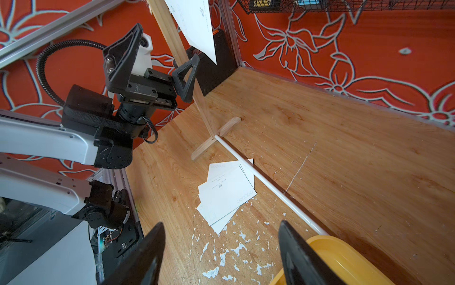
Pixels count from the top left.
1. Is the fingertip distance to the white rod shorter than 21 centimeters? Yes or no?
No.
